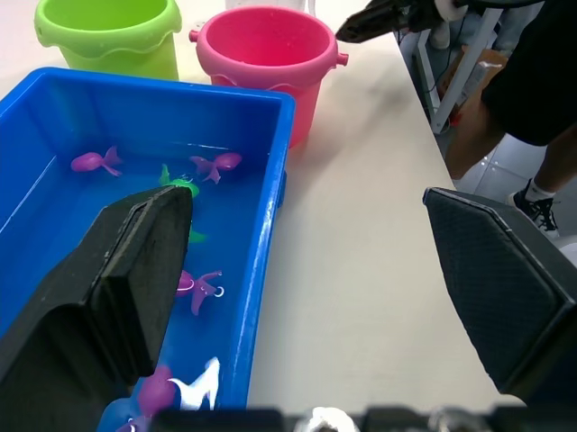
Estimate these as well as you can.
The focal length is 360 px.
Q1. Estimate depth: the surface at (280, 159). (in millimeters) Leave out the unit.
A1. 216

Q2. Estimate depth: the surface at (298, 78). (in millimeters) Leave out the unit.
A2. 261

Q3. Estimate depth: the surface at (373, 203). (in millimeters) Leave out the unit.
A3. 300

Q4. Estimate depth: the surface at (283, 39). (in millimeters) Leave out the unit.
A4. 324

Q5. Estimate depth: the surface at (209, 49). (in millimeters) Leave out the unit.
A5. 260

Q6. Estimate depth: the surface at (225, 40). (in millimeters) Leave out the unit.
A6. 301

